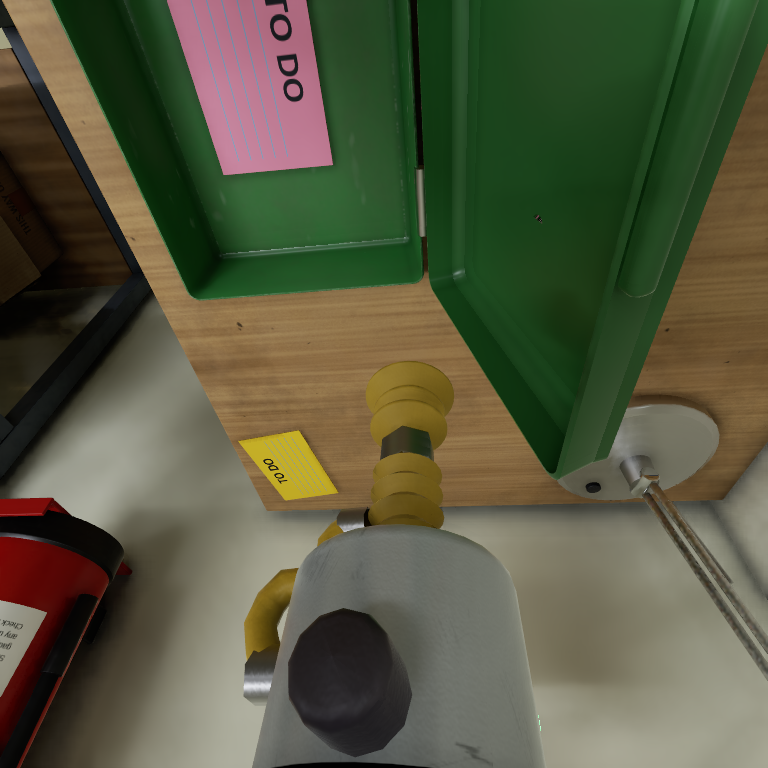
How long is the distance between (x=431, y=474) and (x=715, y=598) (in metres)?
0.433

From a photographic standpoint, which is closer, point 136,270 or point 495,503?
point 495,503

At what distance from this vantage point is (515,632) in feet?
0.214

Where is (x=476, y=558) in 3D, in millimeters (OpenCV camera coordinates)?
(14, 27, 68)

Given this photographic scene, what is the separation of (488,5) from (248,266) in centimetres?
22.1

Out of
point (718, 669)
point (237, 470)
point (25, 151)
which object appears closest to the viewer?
point (718, 669)

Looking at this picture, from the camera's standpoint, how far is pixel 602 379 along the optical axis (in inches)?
5.49

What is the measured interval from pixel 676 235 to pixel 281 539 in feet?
1.959

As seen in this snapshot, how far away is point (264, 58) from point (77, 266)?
114.2cm

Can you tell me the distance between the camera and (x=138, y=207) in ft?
1.068

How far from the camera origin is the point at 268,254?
0.342m

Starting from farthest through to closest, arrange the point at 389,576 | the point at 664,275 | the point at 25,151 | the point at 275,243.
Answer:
the point at 25,151
the point at 275,243
the point at 664,275
the point at 389,576

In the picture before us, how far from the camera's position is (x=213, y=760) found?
0.439 m

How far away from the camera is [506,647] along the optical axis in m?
0.061

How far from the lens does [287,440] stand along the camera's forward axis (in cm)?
50.2

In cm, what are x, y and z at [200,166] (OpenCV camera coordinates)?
(-12.5, -14.8, 30.1)

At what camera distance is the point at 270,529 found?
621 millimetres

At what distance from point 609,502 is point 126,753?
2.006 ft

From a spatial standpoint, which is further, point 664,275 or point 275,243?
point 275,243

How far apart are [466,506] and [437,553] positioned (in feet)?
1.904

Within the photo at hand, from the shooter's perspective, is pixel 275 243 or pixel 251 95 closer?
pixel 251 95

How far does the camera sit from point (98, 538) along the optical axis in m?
0.498

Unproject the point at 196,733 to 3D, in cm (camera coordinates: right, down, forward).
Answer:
(-19.4, 36.2, 45.7)
